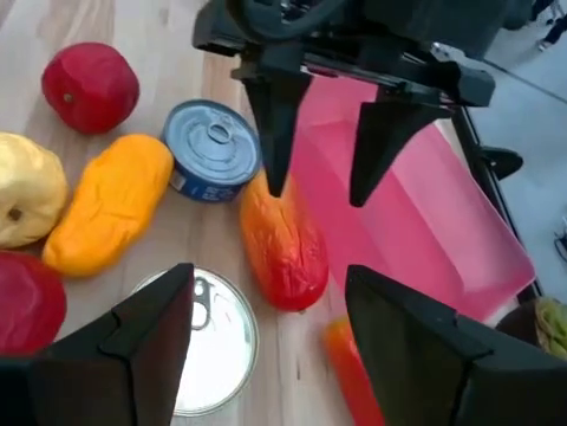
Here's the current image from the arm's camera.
Query: If the gripper's shell got scuffed by the orange fruit near [108, 204], which side, left or right in the camera's view, would the scuff most likely be on?
(A) right (B) left
Result: B
Query: Should the camera swing right or left to carry the red fruit near [90, 86] away from the centre of the view?
(A) right (B) left
Result: A
Query: Suppose someone pokes the orange fruit near [108, 204] so it slides right in the picture; does it go toward the centre or away from the centre of the frame?
(A) away from the centre (B) toward the centre
Result: B
